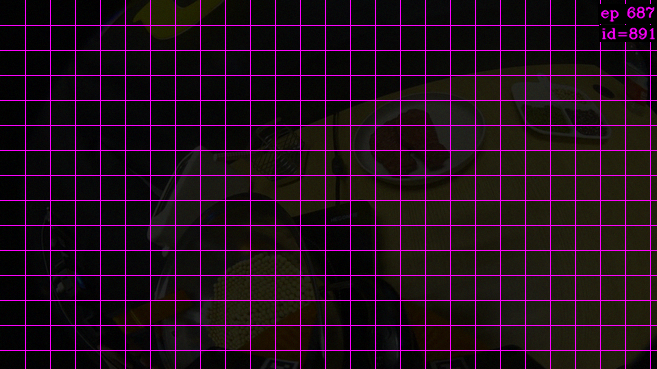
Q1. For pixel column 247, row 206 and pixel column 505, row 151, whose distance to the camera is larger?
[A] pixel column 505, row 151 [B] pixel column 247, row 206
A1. A

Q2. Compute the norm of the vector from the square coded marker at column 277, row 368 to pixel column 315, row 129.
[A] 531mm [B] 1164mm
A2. A

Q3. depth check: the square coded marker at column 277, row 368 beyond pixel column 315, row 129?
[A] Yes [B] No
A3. B

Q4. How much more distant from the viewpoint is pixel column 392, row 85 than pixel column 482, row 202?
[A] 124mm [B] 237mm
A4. B

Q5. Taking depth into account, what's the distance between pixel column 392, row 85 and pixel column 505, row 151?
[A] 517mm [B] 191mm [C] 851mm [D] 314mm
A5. D

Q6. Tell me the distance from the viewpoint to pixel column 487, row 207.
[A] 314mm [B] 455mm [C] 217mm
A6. C

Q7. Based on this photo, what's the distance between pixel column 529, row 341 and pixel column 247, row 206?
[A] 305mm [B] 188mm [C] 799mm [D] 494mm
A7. A

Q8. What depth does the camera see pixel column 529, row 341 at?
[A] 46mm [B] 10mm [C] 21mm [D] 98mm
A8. D

